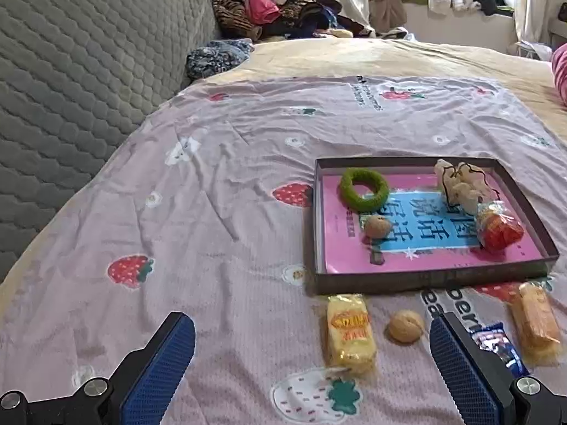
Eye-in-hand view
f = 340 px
With equal real widths, which would appear narrower in the image: the beige scrunchie at (461, 182) or the blue cookie pack at (499, 342)? the beige scrunchie
If the rule is 'grab the walnut at (377, 226) unless it is farther from the camera than the blue cookie pack at (499, 342)', should the walnut at (377, 226) be grabbed? no
If the arm swaps the places of the orange cake pack at (534, 323) and the walnut at (377, 226), which way does the walnut at (377, 226) travel in the image, left or right? right
Would a gripper starting at the right edge of the image have less or more risk of hitting the shallow box tray at (430, 279) than one at the left edge? more
On a centred gripper, which side is a bumper pad against the beige scrunchie at (461, 182) least needed, left or right? left
With pixel rows counted downward from the top edge, which has the smaller row number, the orange cake pack at (534, 323) or the beige scrunchie at (461, 182)? the beige scrunchie
